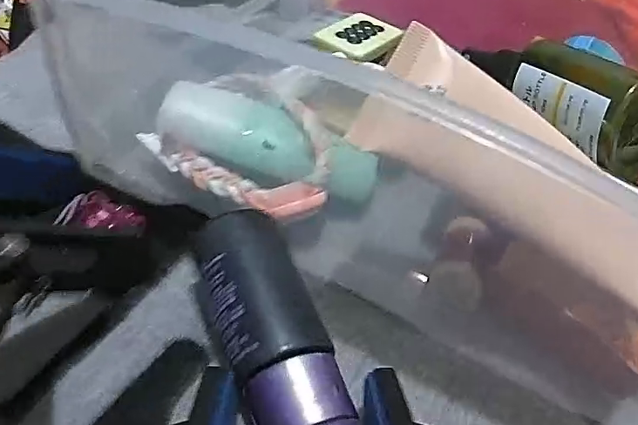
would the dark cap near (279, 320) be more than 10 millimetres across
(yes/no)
Yes.

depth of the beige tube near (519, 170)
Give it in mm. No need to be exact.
90

